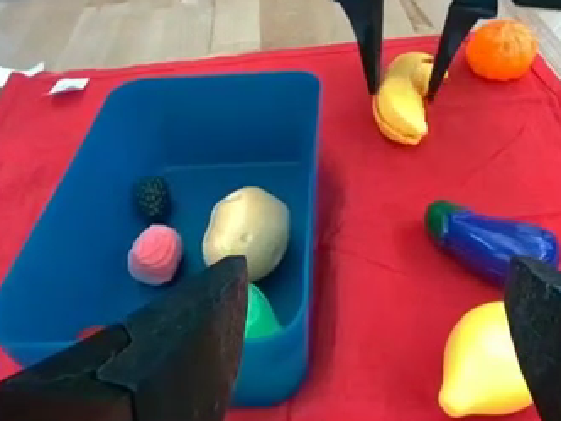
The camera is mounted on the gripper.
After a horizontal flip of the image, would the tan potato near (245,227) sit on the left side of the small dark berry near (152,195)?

yes

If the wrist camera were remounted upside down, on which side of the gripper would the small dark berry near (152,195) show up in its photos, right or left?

right

